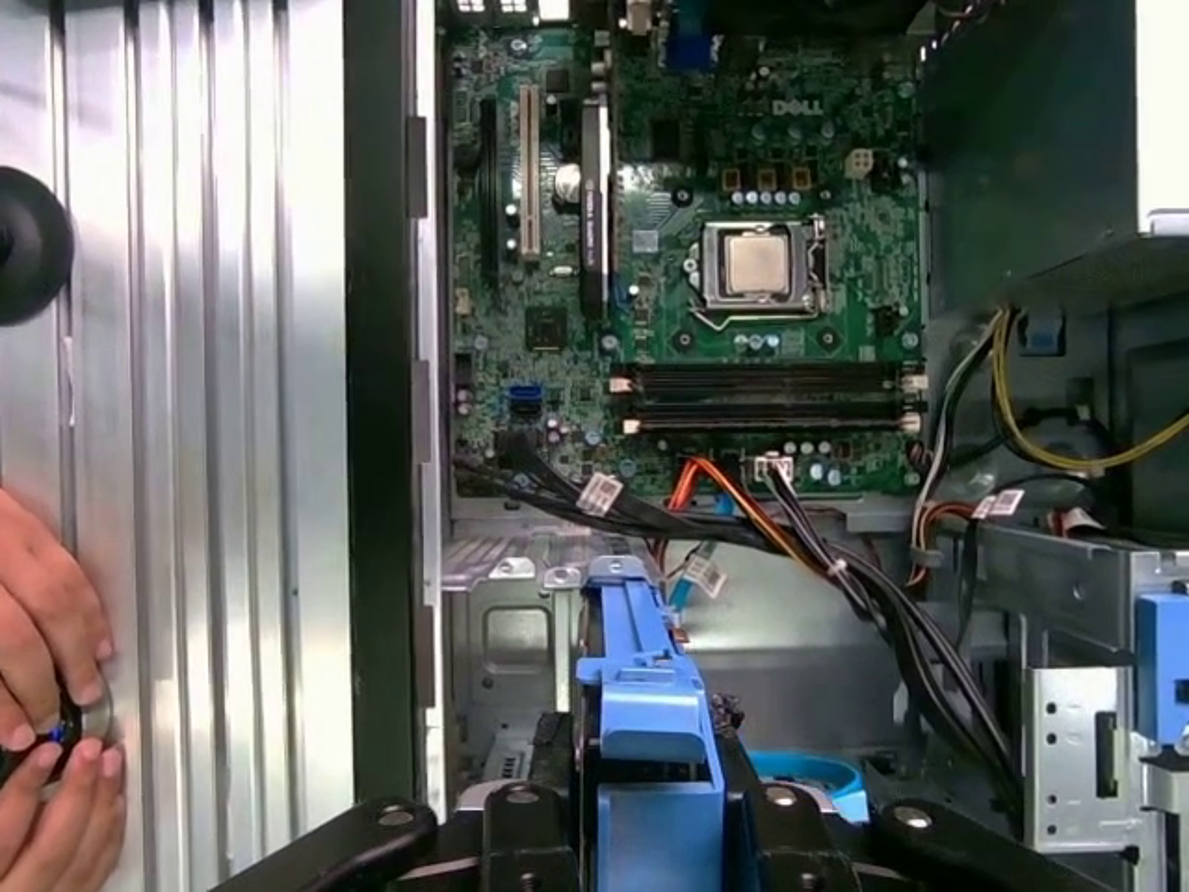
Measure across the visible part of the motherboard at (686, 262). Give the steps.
Actual size ~ 24.4 cm
Opposite edges: (452, 262), (920, 262)
Size in the image = 920 - 452 = 468 px
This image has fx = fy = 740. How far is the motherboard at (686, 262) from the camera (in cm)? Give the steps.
Depth = focal length * actual size / size in the image = 740 * 24.4 / 468 = 38.6 cm
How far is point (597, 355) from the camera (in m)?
0.380
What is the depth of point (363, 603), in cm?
22.1
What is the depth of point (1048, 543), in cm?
27.4
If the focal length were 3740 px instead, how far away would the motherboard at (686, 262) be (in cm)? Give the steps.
Depth = focal length * actual size / size in the image = 3740 * 24.4 / 468 = 195.0 cm
